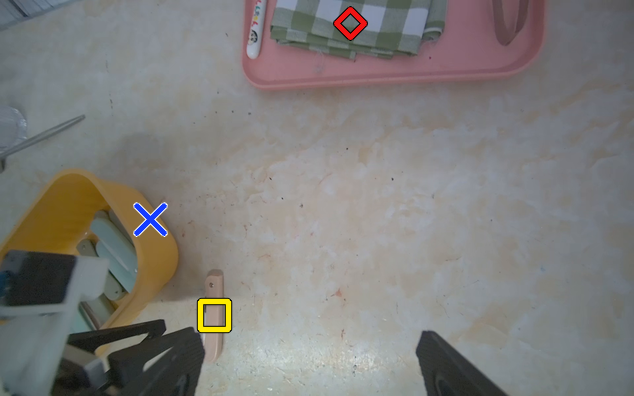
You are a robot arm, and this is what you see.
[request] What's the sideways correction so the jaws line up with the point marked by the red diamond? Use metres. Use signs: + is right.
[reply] 0.038
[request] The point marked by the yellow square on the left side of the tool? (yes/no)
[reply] Yes.
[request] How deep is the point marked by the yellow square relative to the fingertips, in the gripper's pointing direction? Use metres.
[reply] 0.125
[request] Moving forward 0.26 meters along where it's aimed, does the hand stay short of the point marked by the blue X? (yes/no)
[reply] No.
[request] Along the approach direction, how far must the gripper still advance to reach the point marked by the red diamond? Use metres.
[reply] 0.237
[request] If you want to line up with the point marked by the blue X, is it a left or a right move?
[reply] left
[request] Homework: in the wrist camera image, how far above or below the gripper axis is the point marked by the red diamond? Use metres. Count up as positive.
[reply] 0.149
